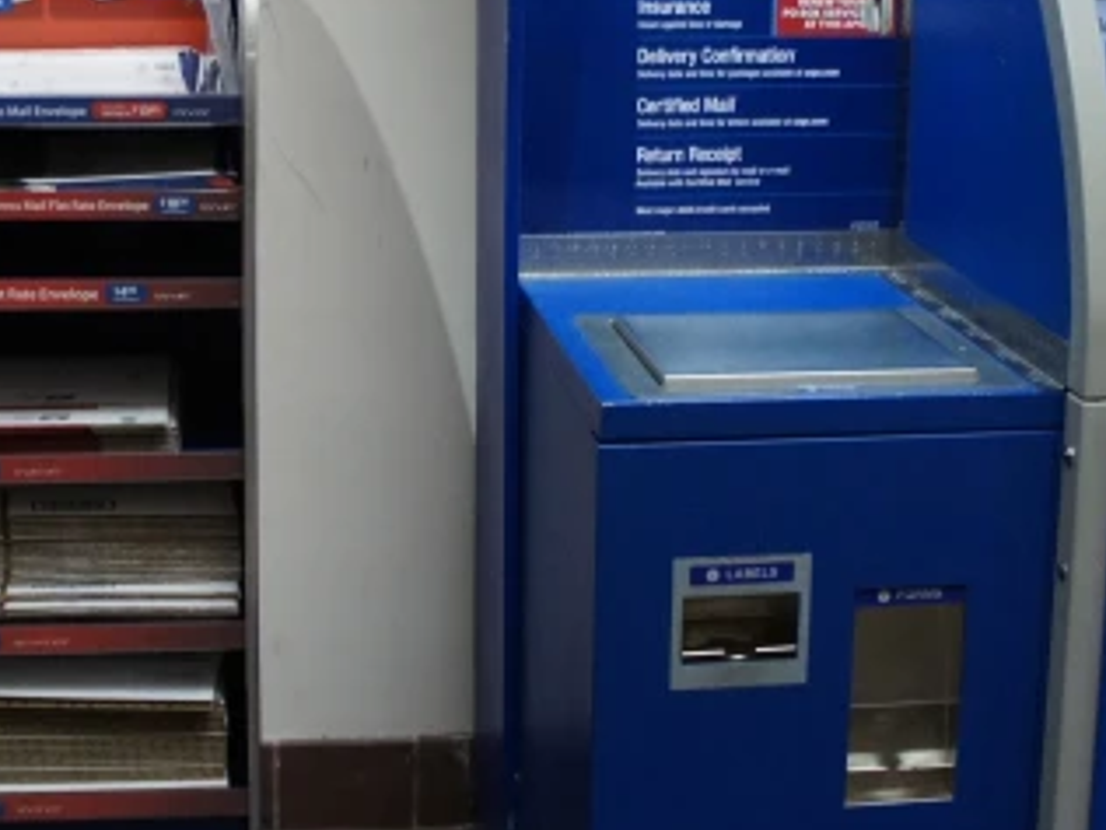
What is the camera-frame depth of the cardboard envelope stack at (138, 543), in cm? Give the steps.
Opposite edges: (6, 551), (243, 551)
Real size across the view: about 33.2 cm
Apparent size = 243 - 6 = 237 px
Focal length: about 2070 px
Depth = focal length * real size / apparent size = 2070 * 33.2 / 237 = 290.0 cm
